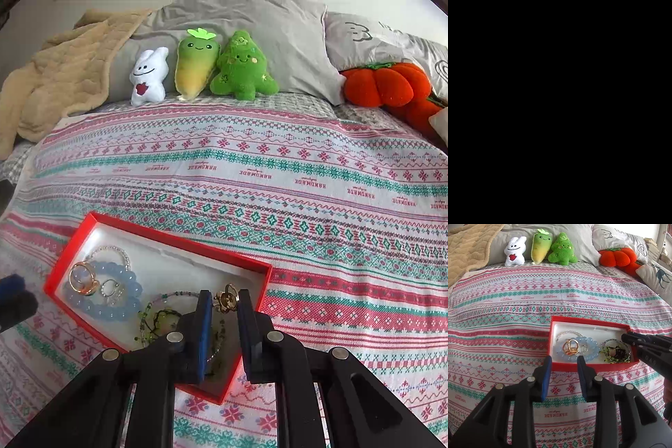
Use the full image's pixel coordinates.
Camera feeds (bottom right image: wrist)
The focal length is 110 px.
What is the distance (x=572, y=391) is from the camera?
0.586 feet

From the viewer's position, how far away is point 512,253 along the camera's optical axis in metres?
0.382

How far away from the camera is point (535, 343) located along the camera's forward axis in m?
0.227

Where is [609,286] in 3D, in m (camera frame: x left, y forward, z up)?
(-0.203, 0.363, 0.203)

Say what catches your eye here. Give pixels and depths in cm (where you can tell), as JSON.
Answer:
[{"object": "blue bead bracelet", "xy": [590, 356]}, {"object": "red box", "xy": [593, 365]}, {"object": "patterned bedspread", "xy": [499, 330], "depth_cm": 22.4}, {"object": "gold ring", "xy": [571, 347]}]

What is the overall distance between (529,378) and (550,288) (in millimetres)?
312

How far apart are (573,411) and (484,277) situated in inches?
20.92

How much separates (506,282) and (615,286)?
1.436 ft

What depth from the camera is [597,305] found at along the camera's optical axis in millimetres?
321

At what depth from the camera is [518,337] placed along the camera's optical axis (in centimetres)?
22.0

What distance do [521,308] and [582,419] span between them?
291 mm

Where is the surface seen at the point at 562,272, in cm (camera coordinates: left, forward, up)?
(-0.8, 35.4, 24.4)

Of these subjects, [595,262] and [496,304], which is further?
[595,262]

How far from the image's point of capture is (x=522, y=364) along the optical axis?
19.0cm

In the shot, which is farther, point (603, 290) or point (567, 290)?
point (603, 290)

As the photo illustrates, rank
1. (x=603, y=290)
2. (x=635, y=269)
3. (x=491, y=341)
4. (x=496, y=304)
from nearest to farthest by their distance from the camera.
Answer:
(x=491, y=341)
(x=496, y=304)
(x=603, y=290)
(x=635, y=269)

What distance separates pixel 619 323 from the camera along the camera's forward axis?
0.689ft

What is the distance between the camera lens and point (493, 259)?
16.64 inches
